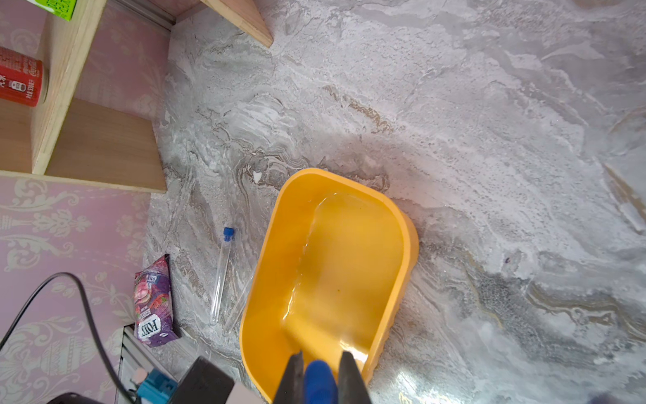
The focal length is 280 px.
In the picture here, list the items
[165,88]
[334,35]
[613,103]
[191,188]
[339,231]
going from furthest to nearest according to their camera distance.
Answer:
[165,88] > [191,188] > [334,35] > [339,231] > [613,103]

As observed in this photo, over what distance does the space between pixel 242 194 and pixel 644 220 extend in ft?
1.461

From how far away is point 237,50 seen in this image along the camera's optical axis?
50.4cm

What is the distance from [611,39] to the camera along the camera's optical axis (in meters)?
0.219

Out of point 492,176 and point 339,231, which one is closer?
point 492,176

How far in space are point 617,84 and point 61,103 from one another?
0.607m

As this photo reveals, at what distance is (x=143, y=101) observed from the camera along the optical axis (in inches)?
26.93

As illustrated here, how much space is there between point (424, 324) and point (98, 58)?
796 millimetres

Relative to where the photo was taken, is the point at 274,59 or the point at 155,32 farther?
the point at 155,32

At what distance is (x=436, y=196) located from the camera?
0.282 meters

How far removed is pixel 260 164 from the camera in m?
0.441

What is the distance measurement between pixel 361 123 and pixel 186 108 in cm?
43.6

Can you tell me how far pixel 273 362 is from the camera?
340 mm

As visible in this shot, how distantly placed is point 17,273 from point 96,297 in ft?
0.500

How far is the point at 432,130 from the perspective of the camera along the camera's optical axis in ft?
0.955

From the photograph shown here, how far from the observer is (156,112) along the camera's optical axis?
686mm

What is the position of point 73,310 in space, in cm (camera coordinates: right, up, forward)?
(-57.1, -23.2, 61.4)

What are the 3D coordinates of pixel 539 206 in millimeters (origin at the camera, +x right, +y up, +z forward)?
(179, -4, 235)

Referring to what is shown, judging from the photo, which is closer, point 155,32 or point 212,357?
point 212,357

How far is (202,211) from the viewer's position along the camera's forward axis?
1.731ft

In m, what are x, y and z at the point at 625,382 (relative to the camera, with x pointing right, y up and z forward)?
(0.214, -0.119, 0.197)

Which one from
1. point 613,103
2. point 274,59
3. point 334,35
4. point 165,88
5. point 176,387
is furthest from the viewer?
point 165,88

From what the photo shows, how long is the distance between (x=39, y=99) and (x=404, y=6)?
1.708 ft
